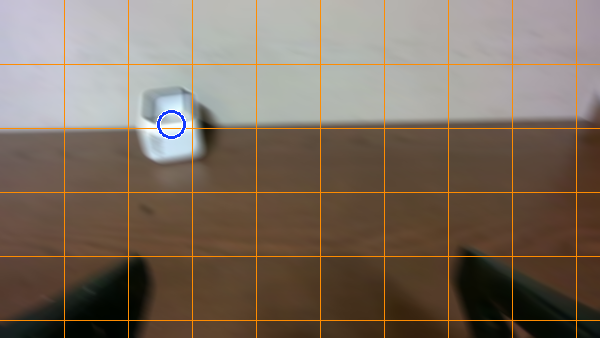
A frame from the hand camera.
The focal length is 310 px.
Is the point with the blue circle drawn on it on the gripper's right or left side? Left
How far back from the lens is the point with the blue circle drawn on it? 479 mm
